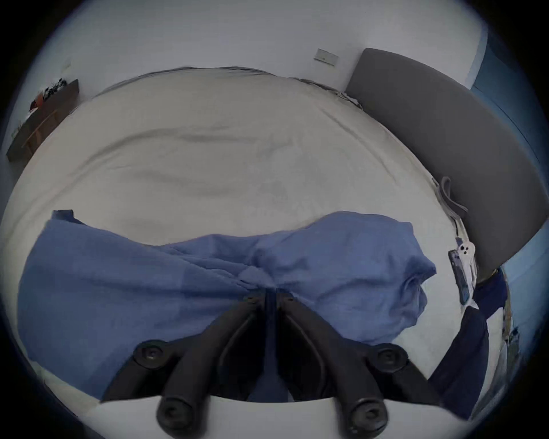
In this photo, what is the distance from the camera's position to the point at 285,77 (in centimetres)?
86.4

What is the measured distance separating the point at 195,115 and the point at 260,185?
23.6 cm

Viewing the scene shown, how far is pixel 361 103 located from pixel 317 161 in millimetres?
1065

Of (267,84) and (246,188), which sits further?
(267,84)

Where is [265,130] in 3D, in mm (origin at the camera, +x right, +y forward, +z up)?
(-17, 273, 166)

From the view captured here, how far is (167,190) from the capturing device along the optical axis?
6.15 inches

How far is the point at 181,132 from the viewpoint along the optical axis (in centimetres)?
22.0

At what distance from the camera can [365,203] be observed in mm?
226

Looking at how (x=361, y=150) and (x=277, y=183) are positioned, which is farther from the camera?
(x=361, y=150)

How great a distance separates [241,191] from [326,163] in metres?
0.16

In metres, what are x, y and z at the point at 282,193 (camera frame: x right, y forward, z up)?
(0.009, 0.193, 0.031)

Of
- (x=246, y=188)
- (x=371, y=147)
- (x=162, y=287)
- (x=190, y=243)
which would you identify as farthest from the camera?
(x=371, y=147)

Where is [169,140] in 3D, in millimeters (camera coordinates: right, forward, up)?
(-166, 203, 126)

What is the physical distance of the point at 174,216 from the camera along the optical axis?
0.14 metres

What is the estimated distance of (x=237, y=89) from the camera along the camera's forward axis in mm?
422

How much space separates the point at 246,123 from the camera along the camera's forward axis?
27.5 cm

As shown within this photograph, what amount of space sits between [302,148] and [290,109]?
21.2 centimetres

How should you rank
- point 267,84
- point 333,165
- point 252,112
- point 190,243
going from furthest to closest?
point 267,84 > point 252,112 > point 333,165 > point 190,243

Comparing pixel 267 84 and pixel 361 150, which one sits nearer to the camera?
pixel 361 150

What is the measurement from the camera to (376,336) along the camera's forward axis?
0.363 ft

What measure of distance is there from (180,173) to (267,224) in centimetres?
12.5

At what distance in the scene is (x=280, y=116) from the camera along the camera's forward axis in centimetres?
33.2

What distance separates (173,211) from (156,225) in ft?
0.07
